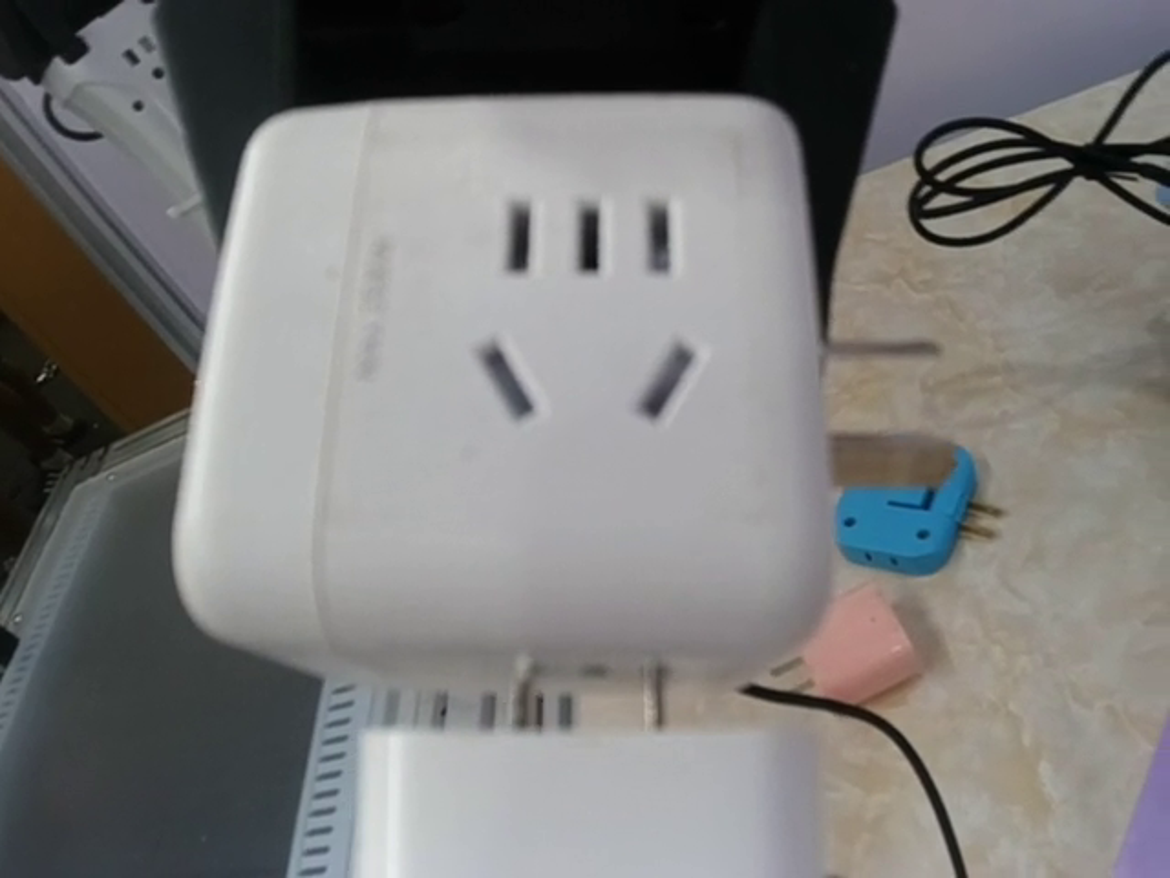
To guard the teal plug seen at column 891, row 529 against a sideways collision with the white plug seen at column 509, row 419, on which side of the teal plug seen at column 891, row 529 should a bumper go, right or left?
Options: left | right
left
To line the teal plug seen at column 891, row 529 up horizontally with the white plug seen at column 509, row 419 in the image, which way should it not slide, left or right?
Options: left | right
right
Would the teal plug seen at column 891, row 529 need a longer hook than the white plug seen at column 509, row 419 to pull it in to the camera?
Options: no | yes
yes
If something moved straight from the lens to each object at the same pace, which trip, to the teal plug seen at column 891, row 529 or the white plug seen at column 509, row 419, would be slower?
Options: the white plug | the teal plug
the teal plug
